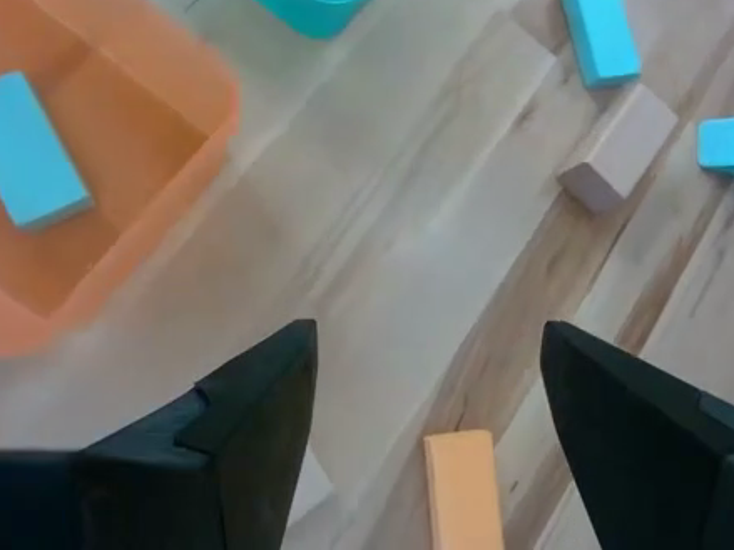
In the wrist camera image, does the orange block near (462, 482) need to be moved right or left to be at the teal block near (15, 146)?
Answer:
left
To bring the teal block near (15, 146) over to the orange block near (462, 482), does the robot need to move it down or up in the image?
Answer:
down
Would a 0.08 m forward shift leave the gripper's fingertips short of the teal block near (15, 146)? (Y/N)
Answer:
Y
